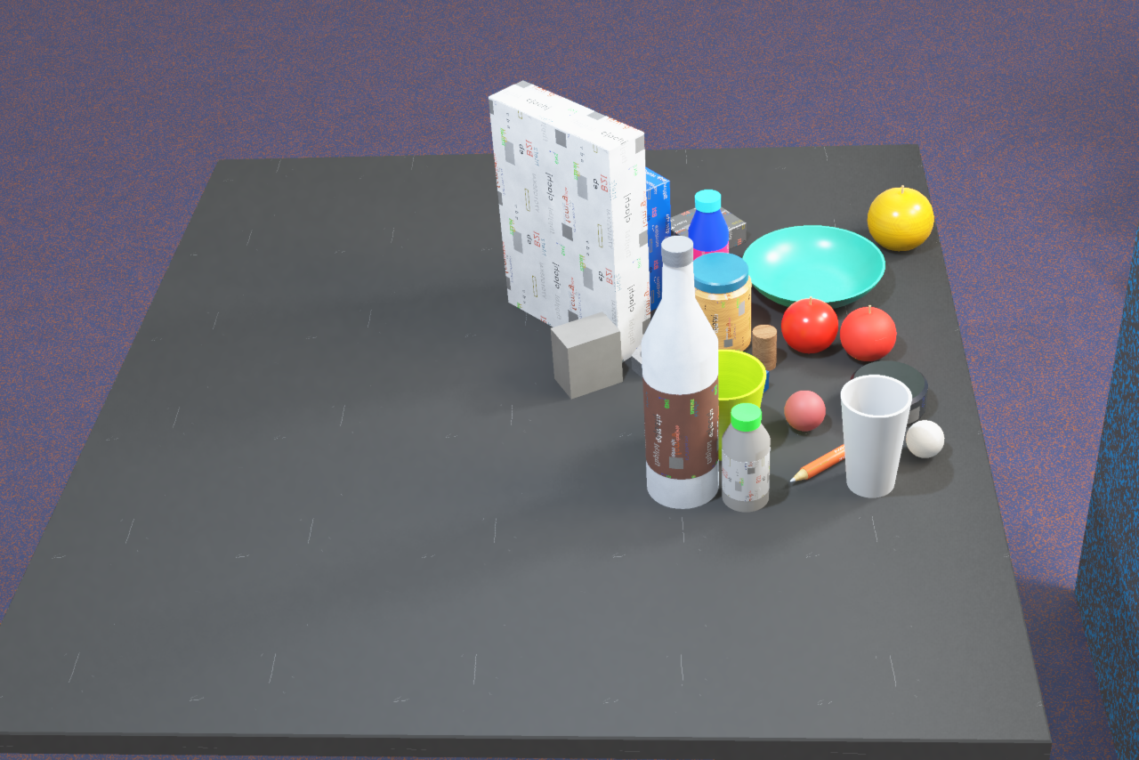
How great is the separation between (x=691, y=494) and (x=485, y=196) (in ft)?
2.316

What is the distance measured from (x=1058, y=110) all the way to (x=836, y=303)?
8.149 ft

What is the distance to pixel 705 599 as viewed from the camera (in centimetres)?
160.0

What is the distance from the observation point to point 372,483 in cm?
177.0

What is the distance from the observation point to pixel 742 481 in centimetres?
167.3

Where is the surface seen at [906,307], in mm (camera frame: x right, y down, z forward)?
(406, -87, 1976)

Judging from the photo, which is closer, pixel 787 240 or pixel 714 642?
pixel 714 642

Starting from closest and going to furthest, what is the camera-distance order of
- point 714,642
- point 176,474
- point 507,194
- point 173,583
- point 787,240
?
1. point 714,642
2. point 173,583
3. point 176,474
4. point 507,194
5. point 787,240

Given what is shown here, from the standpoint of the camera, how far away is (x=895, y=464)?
5.523 feet

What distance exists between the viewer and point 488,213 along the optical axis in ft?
7.252

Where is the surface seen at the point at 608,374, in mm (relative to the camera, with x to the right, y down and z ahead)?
(44, -7, 1874)

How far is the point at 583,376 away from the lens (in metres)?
1.859

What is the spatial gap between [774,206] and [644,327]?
1.178ft

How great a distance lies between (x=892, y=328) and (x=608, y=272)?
331mm

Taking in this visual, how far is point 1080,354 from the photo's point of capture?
3337mm

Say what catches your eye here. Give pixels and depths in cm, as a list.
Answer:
- ball (924, 439): 172.4 cm
- bottle (746, 460): 165.6 cm

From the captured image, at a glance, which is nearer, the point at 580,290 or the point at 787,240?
the point at 580,290

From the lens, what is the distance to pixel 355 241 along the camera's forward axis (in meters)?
2.172
